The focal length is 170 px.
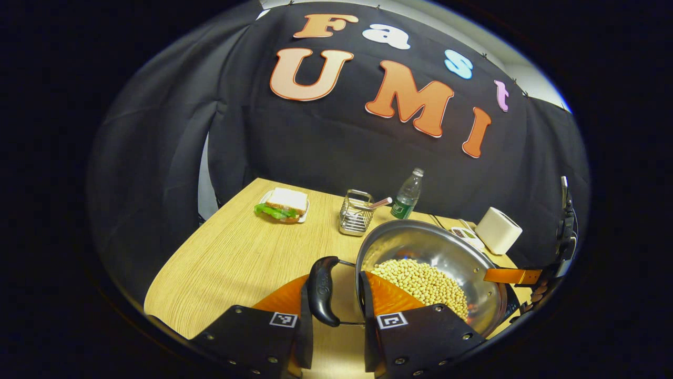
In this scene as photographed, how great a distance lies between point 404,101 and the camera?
56.2 centimetres

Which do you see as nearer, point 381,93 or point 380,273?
point 380,273

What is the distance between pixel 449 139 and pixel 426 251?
656 mm

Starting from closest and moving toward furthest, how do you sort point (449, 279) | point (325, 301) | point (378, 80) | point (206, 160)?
point (325, 301) → point (449, 279) → point (378, 80) → point (206, 160)

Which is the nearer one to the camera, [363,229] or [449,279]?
[449,279]

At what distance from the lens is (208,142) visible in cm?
57.2

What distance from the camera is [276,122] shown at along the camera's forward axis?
2.034 feet

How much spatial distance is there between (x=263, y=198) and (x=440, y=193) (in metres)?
0.813

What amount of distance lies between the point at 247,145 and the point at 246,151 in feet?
0.108

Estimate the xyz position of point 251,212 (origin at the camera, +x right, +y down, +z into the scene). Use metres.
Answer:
(-0.235, 0.060, 0.417)

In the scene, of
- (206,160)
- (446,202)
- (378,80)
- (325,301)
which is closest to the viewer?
(325,301)

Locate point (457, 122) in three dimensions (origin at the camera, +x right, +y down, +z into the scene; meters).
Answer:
(0.563, -0.375, 0.569)

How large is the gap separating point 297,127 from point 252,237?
520 mm

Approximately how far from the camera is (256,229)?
0.364 m

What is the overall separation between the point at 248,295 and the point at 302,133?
651 mm

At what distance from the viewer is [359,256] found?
0.503 ft

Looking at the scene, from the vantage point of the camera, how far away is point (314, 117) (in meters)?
0.613

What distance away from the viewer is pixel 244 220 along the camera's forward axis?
1.239ft

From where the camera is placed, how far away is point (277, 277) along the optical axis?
0.259m

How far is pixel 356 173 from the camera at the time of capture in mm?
728

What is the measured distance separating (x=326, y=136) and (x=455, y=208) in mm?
825

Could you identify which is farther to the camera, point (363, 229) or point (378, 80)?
point (378, 80)

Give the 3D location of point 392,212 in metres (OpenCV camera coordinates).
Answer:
(0.179, 0.068, 0.515)
